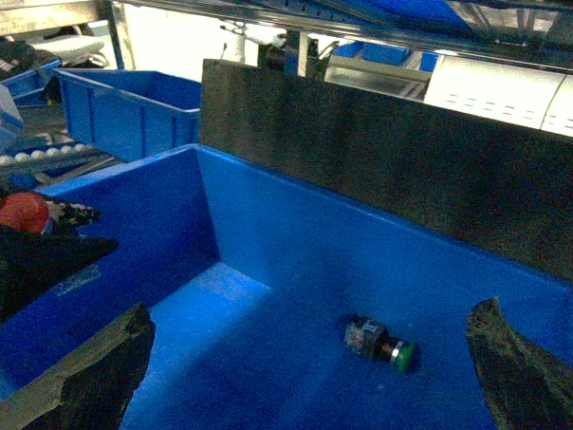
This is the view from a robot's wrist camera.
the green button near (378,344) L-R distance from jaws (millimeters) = right by 105
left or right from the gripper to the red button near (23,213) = left
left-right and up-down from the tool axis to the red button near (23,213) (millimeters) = left by 166 / down by 39
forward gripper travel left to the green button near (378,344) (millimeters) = 233
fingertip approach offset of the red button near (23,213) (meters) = 0.127
